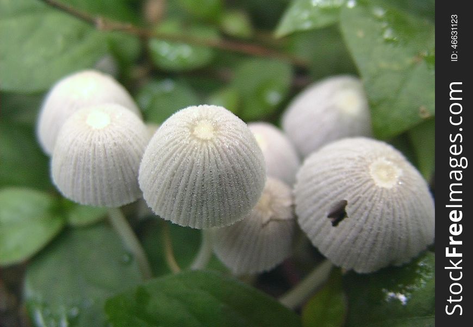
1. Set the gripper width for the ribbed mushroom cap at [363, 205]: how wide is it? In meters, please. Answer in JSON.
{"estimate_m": 0.012}
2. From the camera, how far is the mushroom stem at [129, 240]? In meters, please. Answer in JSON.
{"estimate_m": 0.065}
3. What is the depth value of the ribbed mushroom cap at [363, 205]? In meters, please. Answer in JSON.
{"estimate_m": 0.056}
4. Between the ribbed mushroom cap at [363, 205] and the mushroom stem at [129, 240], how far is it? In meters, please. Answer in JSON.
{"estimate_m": 0.022}
